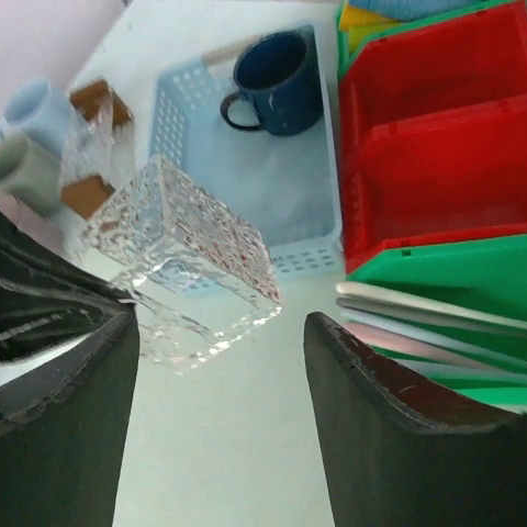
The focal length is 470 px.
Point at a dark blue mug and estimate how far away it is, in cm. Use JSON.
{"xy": [283, 92], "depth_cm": 50.2}
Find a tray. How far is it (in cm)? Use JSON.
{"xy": [267, 172], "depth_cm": 55.8}
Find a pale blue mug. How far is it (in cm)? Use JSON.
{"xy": [41, 112], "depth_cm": 66.7}
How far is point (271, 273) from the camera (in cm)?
30.9
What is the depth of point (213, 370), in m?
0.48
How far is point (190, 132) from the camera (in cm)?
64.4
